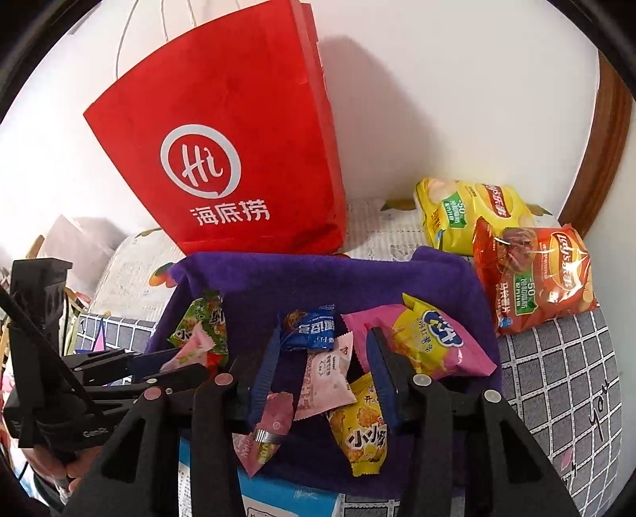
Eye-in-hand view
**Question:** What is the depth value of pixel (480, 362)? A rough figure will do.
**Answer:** That's 15 centimetres.

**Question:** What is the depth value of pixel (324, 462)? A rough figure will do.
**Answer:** That's 16 centimetres.

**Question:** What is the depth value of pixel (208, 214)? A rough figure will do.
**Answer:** That's 24 centimetres.

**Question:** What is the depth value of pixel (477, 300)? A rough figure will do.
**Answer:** That's 19 centimetres.

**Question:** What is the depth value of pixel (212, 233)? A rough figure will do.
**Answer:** That's 27 centimetres.

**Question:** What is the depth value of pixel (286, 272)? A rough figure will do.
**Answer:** That's 26 centimetres.

